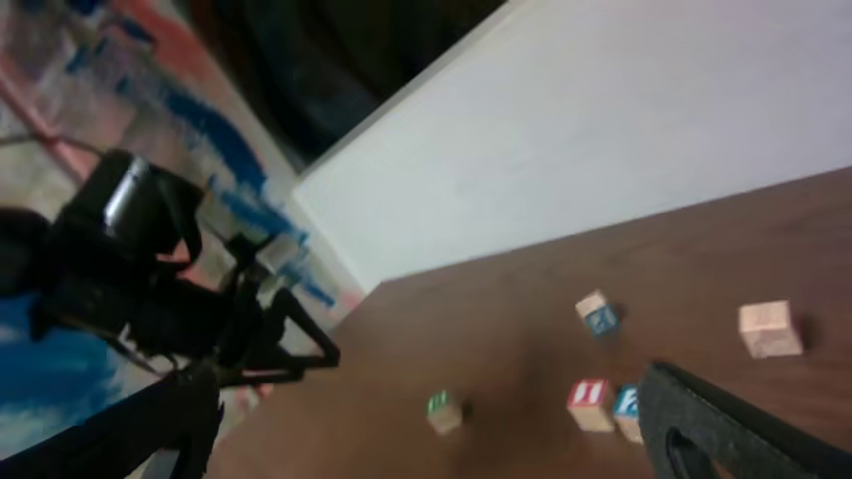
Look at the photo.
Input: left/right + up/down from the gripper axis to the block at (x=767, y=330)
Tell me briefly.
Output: It's 259 millimetres to the right and 126 millimetres down.
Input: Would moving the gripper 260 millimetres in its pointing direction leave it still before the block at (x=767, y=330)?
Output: no
